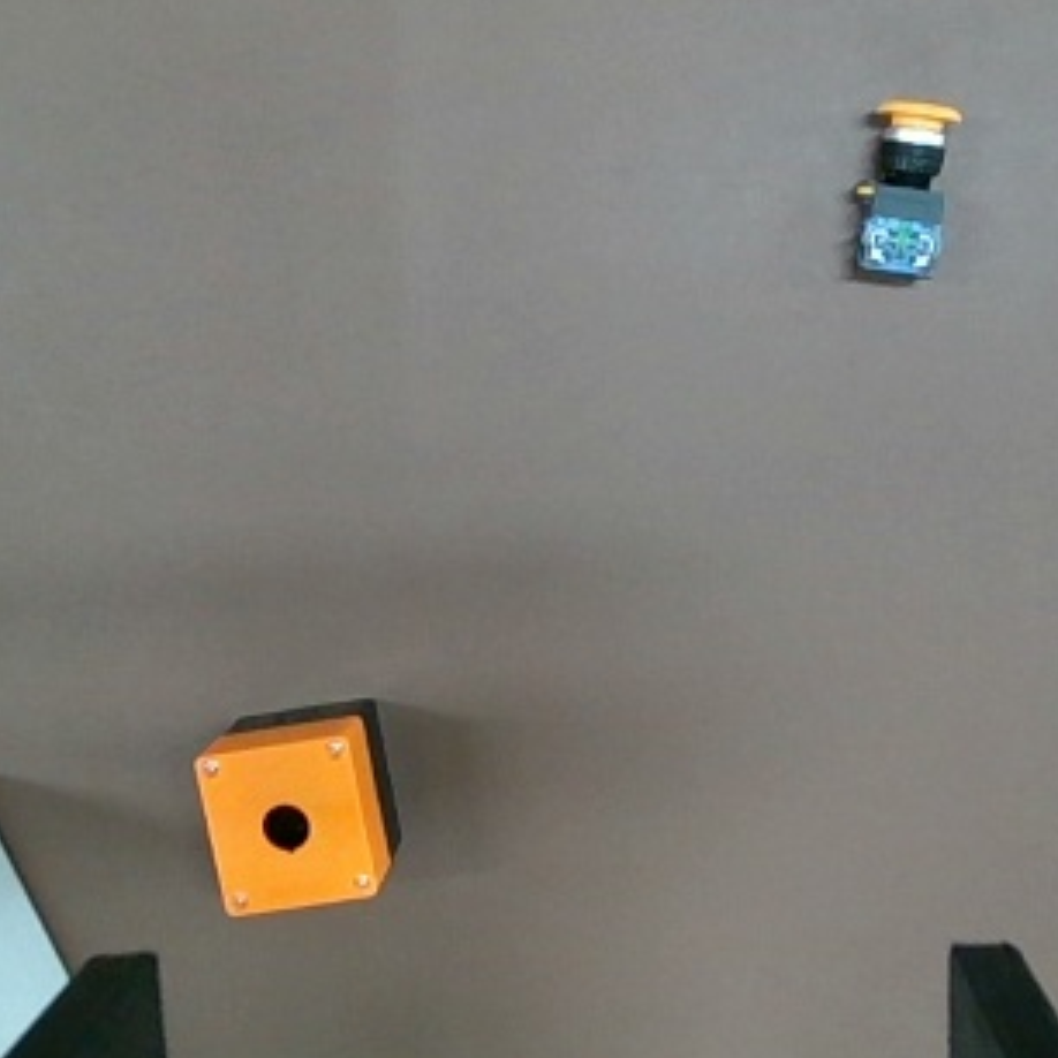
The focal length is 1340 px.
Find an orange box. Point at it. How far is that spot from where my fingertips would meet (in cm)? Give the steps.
Where the fingertips would meet: at (555, 973), depth: about 16.4 cm
Orange box: at (295, 790), depth: about 60.8 cm
Forward = object depth - fingertip depth = 60.8 - 16.4 = 44.4 cm
Right of the fingertips: about -14.8 cm
Down from the fingertips: about 7.8 cm
Total distance = sqrt(forward^2 + right^2 + down^2) = sqrt(44.4^2 + (-14.8)^2 + 7.8^2) = 47.4 cm
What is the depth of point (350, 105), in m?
0.63
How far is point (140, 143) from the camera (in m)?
0.63
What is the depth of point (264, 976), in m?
0.68
